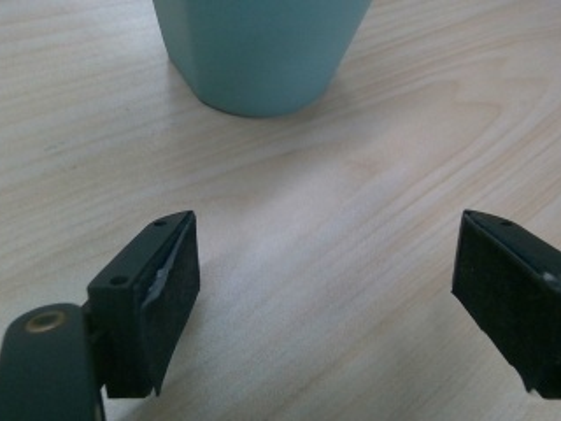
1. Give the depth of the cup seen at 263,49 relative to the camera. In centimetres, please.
around 12 cm
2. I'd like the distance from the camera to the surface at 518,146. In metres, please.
around 0.17 m
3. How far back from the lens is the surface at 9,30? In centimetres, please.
around 15 cm
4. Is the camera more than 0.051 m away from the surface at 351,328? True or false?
true
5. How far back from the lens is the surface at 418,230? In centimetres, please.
around 14 cm
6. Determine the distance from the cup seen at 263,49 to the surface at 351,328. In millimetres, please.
around 92 mm
